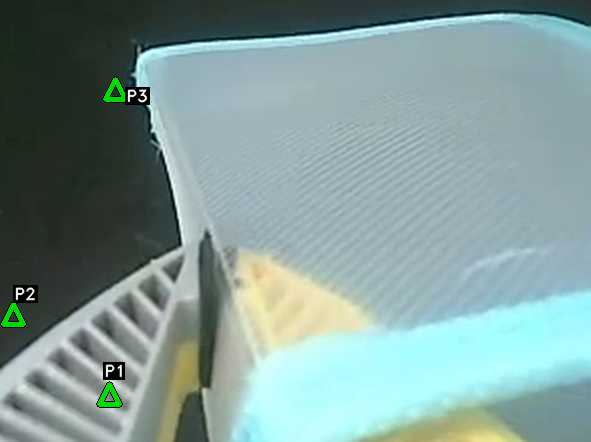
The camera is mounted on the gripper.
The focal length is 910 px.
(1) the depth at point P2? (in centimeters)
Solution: 32.9 cm from the camera.
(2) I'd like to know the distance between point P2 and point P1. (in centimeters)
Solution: My estimate is 24.0 cm.
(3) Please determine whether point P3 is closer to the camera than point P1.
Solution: No
